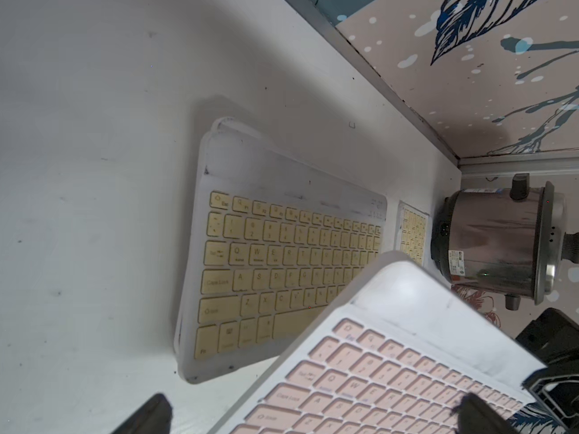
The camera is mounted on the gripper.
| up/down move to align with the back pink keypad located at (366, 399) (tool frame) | 59 millimetres down. |
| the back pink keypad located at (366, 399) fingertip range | 80 millimetres. |
